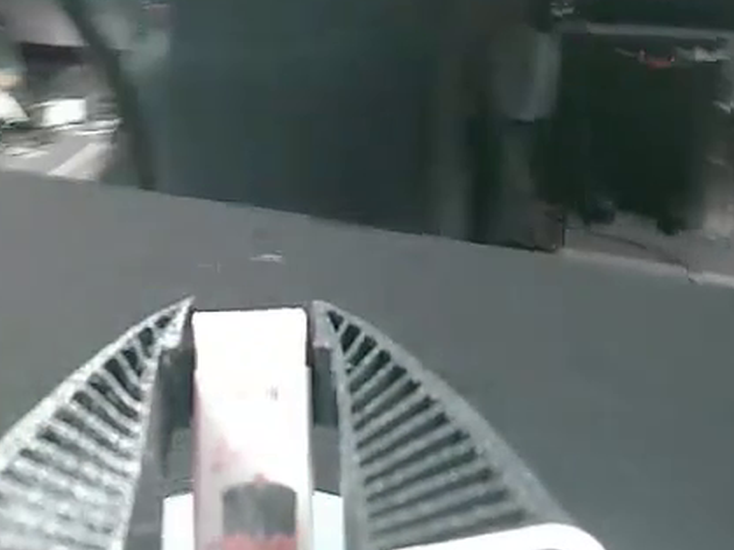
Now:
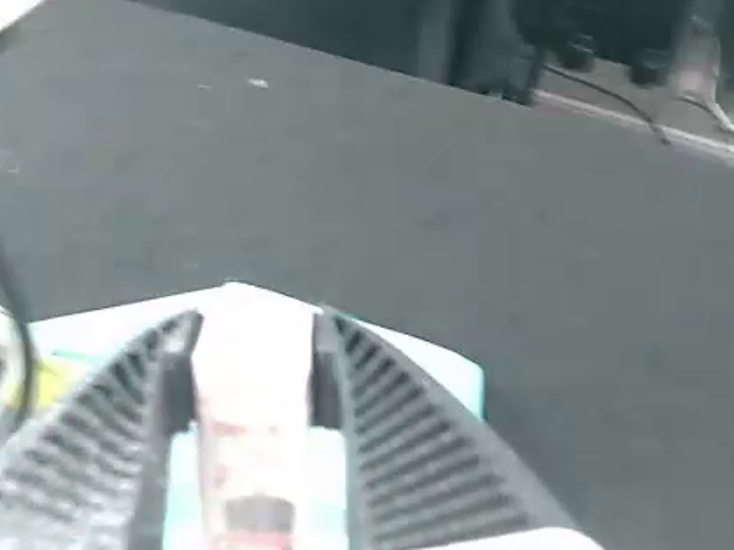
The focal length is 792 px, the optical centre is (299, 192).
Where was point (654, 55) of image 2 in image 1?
[677, 203]
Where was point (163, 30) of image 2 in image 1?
[169, 213]
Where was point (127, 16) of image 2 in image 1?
[133, 203]
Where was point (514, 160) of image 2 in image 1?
[543, 312]
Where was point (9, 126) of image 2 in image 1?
[11, 324]
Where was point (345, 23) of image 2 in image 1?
[358, 194]
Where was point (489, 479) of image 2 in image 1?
on the gripper
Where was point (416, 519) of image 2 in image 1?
on the gripper
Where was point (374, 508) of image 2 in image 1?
on the gripper
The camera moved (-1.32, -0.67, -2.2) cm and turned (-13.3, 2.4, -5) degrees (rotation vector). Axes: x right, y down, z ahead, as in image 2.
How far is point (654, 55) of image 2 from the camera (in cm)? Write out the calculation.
In image 1: (677, 203)
Lens distortion: small
Corrected for the turn = (677, 203) rotated by (13.3, -2.4, 5) degrees = (649, 50)
Disparity in x = 649 - 654 = -5 px, too small to triangulate
Depth ~ 164.2 cm
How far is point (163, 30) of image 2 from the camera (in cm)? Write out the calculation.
In image 1: (169, 213)
Lens distortion: small
Corrected for the turn = (169, 213) rotated by (13.3, -2.4, 5) degrees = (138, 13)
Disparity in x = 138 - 163 = -25 px
Pixels from centre = 138 - 299 = -161 px
Depth = (focal length * move right - pixels from centre * move ahead) / disparity = (792 * (-1.32) - (-161) * (-2.2)) / (-25) = (-1045.44 - 354.2) / (-25) = -1399.64 / (-25) = 56.0 cm
